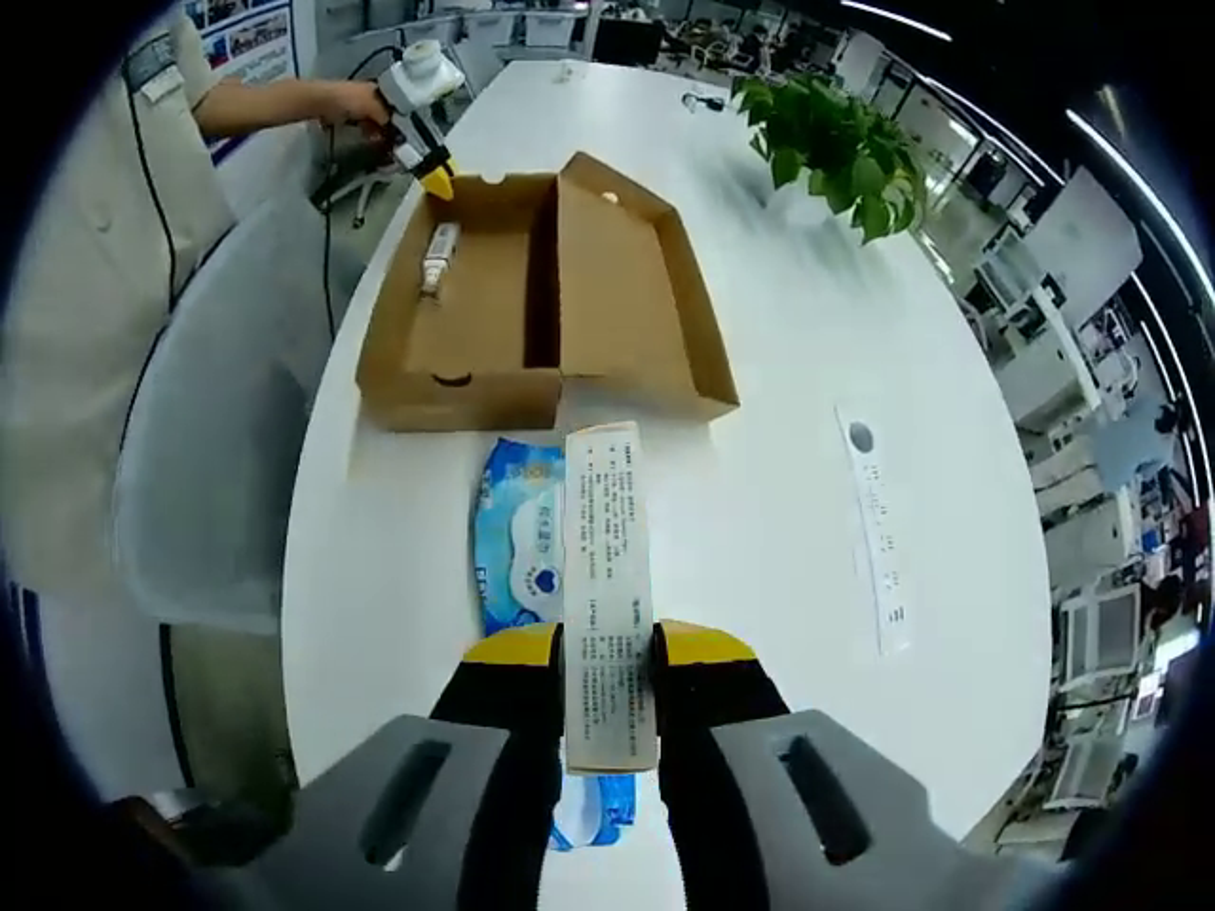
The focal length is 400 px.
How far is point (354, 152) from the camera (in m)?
1.200
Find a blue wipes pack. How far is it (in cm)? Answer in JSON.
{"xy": [517, 541], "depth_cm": 26.6}
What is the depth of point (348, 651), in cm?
24.1
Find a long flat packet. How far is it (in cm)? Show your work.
Position in the image: (610, 587)
Edges: (563, 600), (649, 597)
Size in the image = sqrt((649 - 563)^2 + (600 - 597)^2) = 86 px
Actual size ≈ 2.6 cm
Depth = focal length * actual size / size in the image = 400 * 2.6 / 86 = 12.1 cm
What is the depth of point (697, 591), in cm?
31.1
